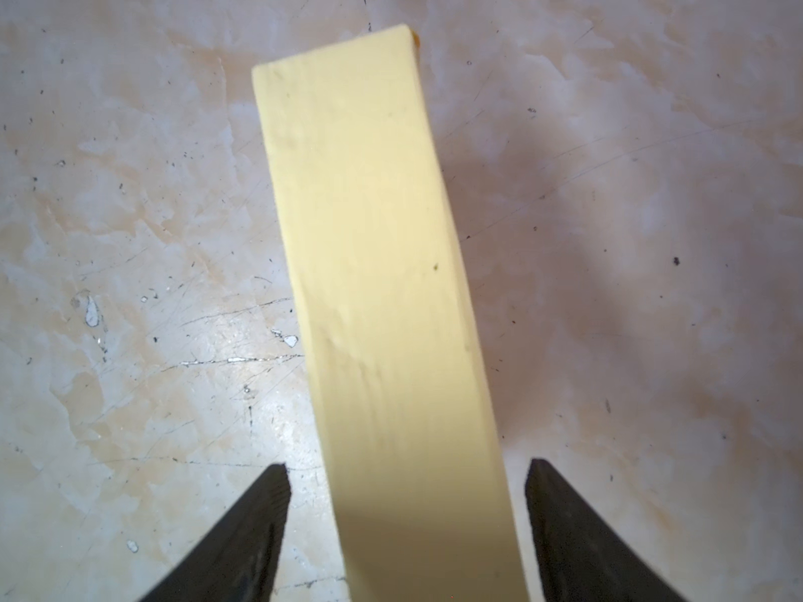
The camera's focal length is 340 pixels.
What move do the gripper fingers need, in their own frame, to reach the box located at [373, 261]?
[a] left by 6mm / down by 58mm / forward by 12mm [b] left by 6mm / up by 58mm / forward by 12mm
b
